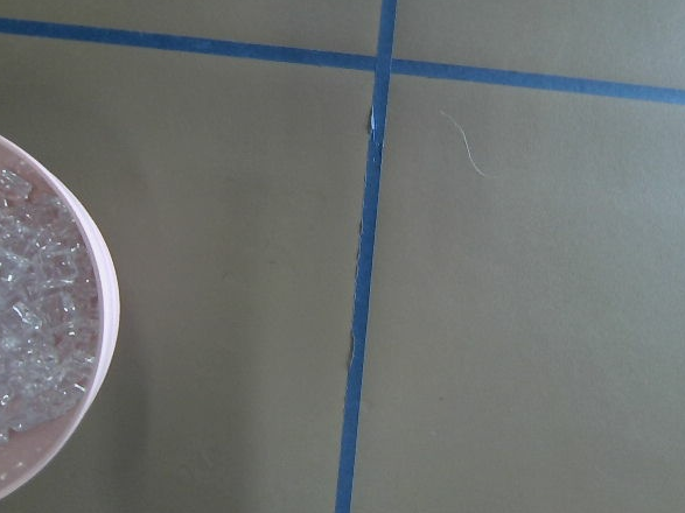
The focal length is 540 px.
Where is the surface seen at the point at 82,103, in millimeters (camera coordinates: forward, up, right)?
(356, 101, -172)

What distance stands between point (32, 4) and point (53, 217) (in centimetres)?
15.2

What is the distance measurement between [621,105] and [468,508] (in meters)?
0.296

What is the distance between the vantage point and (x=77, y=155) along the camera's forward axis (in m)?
0.356

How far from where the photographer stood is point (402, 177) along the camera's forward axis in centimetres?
36.4

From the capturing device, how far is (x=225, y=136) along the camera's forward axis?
359 mm

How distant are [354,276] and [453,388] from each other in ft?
0.334

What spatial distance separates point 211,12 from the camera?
0.359 metres

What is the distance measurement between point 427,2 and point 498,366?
25.2cm

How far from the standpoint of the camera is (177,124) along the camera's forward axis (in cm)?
35.8

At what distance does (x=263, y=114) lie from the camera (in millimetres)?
360

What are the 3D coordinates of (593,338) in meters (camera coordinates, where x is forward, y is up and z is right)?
(0.370, -0.057, 0.172)

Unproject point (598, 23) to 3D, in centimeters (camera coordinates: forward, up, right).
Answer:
(36.9, 16.0, 17.6)

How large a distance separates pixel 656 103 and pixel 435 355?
232 millimetres

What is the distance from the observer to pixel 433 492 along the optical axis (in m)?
0.367

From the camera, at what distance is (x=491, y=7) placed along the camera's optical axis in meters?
0.366

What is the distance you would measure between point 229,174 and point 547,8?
245 millimetres

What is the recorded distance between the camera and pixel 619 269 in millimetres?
371
